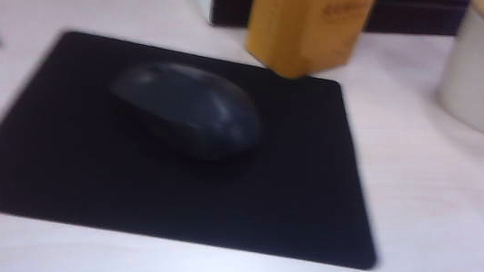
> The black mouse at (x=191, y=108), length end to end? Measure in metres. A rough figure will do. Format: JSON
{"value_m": 0.09}
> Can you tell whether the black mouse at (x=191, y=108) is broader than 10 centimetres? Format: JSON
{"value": false}
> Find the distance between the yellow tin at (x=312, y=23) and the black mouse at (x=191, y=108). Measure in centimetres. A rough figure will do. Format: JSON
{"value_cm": 13}
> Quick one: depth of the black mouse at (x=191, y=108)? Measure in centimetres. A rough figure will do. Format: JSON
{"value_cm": 23}
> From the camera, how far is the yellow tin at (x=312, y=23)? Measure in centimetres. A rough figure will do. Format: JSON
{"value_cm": 30}
